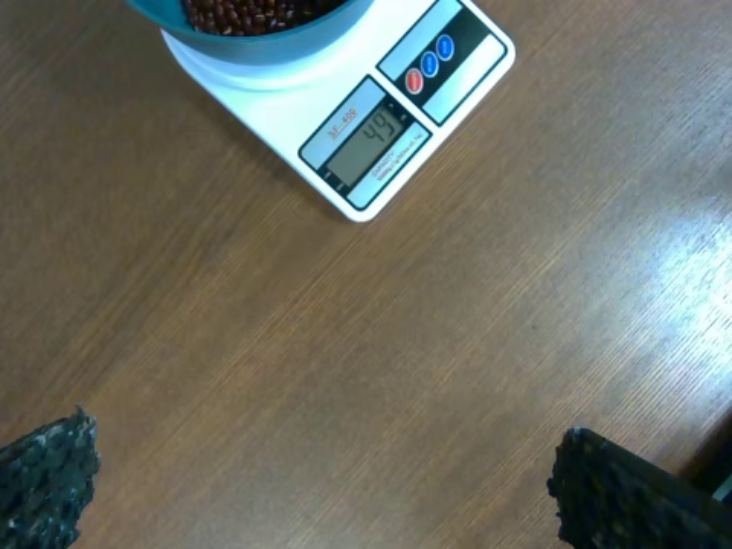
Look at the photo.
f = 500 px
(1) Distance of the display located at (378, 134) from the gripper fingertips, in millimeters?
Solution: 249 mm
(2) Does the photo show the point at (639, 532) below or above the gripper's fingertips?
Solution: below
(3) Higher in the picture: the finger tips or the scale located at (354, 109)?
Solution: the scale located at (354, 109)
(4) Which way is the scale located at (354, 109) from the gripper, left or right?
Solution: right
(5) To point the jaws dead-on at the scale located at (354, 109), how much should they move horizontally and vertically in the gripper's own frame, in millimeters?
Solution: right by 13 mm, up by 30 mm
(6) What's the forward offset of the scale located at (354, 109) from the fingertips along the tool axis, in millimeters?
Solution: 252 mm
